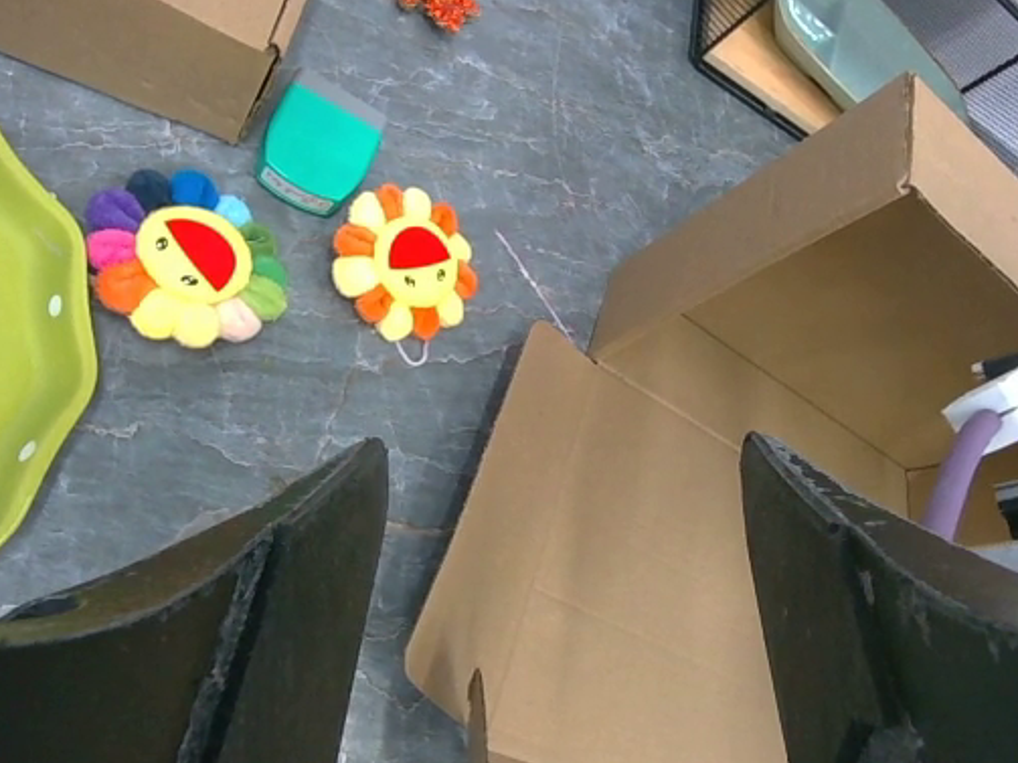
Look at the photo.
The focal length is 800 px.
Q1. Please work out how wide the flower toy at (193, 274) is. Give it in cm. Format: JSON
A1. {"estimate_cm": 6.5}

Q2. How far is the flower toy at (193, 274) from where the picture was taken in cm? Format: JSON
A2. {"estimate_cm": 28.0}

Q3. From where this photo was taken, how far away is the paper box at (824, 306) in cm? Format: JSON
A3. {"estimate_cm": 40.3}

